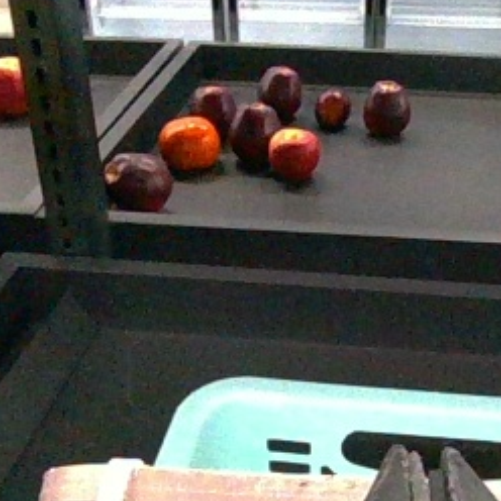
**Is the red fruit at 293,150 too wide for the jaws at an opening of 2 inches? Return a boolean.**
true

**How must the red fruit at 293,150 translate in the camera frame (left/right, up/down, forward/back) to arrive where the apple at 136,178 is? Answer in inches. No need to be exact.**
7 to the left, then 2 down, then 5 back

